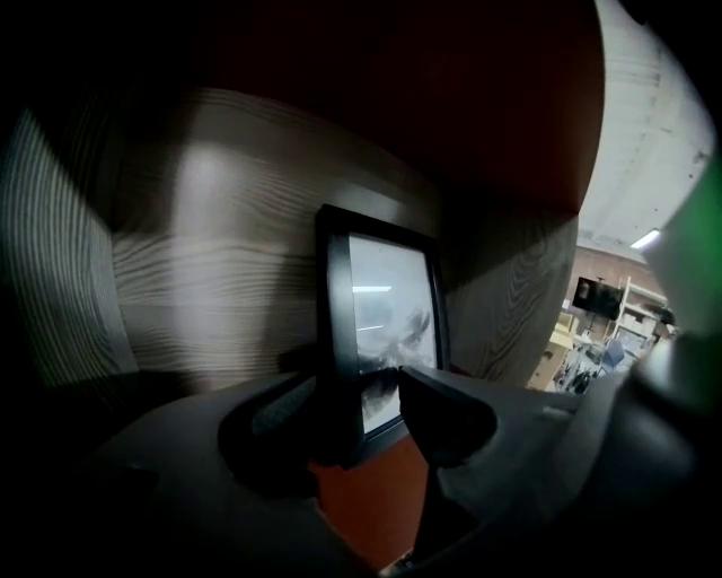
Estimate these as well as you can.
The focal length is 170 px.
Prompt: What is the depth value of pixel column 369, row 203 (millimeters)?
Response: Around 116 millimeters

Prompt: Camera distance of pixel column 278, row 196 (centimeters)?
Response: Around 8.3 centimeters

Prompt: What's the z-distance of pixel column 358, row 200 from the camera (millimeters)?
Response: Around 111 millimeters

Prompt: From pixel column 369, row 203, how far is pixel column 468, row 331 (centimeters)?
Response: Around 18.0 centimeters

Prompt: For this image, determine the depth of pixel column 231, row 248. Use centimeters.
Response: Around 7.8 centimeters

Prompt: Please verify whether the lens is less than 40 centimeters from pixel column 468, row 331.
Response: Yes

